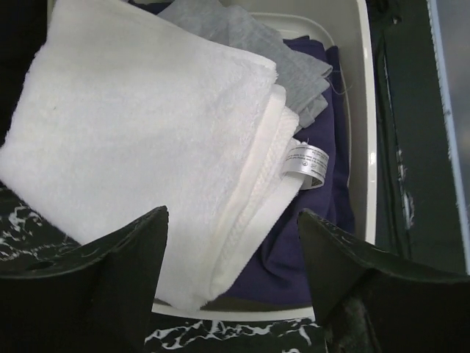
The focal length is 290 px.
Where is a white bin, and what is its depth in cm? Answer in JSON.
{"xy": [336, 22], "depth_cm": 32.0}
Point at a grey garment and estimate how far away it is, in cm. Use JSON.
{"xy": [229, 26], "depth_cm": 30.0}
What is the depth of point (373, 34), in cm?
35.3
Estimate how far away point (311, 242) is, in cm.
12.2
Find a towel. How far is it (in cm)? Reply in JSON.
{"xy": [141, 114], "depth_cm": 23.6}
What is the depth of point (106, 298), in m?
0.078
